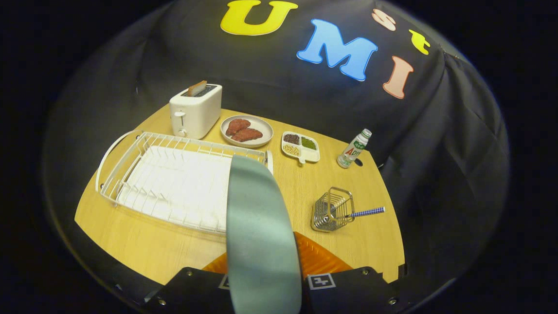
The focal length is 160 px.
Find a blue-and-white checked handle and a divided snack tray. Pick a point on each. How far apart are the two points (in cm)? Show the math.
Blue-and-white checked handle: pixel (358, 213), depth ≈ 32.5 cm
Divided snack tray: pixel (308, 155), depth ≈ 58.1 cm
Gap in the image plane ≈ 19.6 cm
Depth gap = 58.1 − 32.5 = 25.6 cm
Distance = √(gap in the image plane² + depth gap²) = √(19.6² + 25.6²) = 32.2 cm
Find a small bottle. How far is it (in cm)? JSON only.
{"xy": [356, 147], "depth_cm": 53.6}
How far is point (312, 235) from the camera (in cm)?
36.7
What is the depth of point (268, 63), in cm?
50.5
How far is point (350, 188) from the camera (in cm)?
54.2
